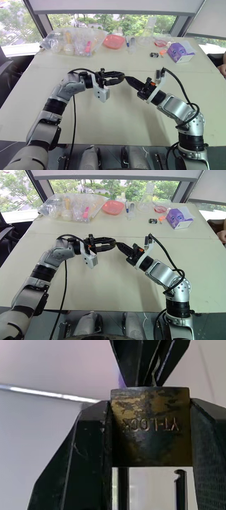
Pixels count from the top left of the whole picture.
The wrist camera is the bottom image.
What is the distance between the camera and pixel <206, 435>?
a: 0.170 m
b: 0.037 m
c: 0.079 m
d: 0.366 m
c
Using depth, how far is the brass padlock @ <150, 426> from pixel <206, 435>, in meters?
0.019 m.
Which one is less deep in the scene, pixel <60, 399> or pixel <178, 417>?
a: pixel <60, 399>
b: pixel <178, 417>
b
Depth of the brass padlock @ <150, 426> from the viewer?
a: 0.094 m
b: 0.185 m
a
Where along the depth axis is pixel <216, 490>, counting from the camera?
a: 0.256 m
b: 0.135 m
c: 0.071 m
c
